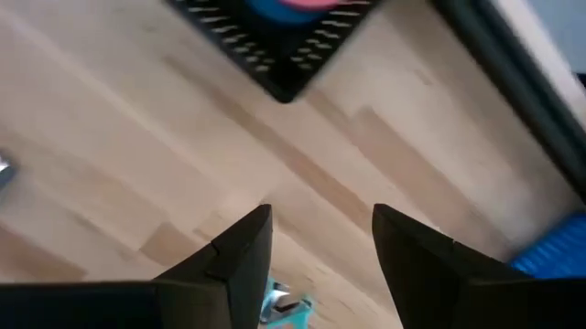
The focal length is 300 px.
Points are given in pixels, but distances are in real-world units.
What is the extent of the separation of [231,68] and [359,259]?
0.608ft

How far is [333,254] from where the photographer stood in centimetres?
25.3

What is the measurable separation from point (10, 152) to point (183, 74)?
13.4cm

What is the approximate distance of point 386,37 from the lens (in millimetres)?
190

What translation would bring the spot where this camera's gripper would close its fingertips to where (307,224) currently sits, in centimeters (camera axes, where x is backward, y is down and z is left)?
(-13.0, 3.0, 0.3)

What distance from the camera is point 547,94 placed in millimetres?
194

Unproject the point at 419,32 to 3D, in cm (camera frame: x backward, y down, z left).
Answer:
(-19.0, -8.6, -7.9)

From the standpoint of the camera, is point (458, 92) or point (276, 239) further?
point (276, 239)

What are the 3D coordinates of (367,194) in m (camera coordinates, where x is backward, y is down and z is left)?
(-0.233, 0.023, -0.055)

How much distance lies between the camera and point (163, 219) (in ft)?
0.751

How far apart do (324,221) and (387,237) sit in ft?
0.496

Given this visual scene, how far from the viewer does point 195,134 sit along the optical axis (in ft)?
0.675

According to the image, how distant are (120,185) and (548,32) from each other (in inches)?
12.14

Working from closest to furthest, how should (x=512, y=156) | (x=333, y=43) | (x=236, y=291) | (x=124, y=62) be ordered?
(x=236, y=291)
(x=333, y=43)
(x=124, y=62)
(x=512, y=156)

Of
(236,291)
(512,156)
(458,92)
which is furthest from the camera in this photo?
(512,156)

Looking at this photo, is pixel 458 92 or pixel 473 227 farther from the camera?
pixel 473 227

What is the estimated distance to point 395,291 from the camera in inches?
3.45

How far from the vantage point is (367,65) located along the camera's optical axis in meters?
0.196

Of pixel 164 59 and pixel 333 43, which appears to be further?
pixel 164 59

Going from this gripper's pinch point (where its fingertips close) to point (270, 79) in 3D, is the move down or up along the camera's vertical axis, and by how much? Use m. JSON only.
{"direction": "up", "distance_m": 0.060}

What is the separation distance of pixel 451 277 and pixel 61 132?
0.791ft

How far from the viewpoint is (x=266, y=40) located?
16.0 cm

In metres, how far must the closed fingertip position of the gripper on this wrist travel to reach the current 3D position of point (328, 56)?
0.083

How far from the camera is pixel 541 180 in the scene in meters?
0.239

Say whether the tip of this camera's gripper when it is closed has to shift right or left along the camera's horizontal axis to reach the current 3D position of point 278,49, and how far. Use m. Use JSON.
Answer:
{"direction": "left", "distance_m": 0.021}

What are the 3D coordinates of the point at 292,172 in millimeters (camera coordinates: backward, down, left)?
(-221, 6, 4)

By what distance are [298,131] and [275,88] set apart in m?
0.067
